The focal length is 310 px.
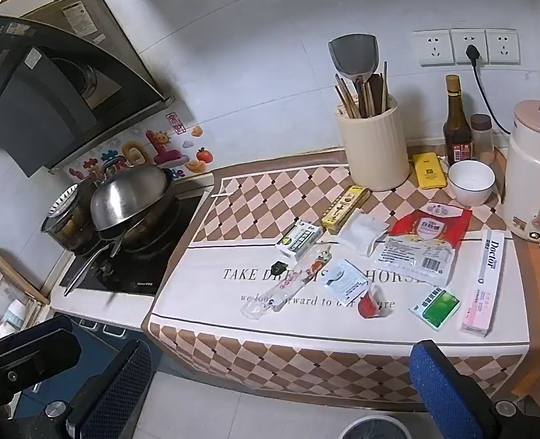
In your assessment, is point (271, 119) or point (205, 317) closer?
point (205, 317)

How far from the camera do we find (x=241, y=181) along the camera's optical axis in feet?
3.45

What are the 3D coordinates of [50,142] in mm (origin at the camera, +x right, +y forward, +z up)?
(-682, 771, 262)

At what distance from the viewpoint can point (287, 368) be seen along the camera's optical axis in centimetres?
61.2

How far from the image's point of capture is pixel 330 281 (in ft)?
2.06

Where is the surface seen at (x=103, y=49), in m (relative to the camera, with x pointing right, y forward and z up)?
(-0.427, 0.629, 0.450)

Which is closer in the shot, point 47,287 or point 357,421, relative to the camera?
point 357,421

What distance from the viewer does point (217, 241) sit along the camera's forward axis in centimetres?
87.6

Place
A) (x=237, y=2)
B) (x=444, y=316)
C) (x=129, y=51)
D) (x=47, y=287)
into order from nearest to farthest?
(x=444, y=316) → (x=237, y=2) → (x=129, y=51) → (x=47, y=287)

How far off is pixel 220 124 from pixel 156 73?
27.5 centimetres

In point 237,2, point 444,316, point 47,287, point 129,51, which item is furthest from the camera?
point 47,287

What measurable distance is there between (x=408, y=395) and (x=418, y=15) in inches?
34.88

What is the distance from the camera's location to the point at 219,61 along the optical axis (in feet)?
2.60

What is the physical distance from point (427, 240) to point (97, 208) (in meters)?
0.91

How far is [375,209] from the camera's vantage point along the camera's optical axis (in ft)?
2.40

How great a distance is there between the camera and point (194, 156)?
1.08m

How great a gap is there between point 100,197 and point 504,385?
1.18 m

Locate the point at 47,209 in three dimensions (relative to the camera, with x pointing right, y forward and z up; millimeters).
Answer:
(-1084, 1232, 84)

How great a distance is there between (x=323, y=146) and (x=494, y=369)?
2.466ft

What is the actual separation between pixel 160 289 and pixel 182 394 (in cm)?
95.3

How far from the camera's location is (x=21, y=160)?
925 mm

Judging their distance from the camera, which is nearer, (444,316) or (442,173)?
(444,316)

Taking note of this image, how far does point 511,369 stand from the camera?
0.40m
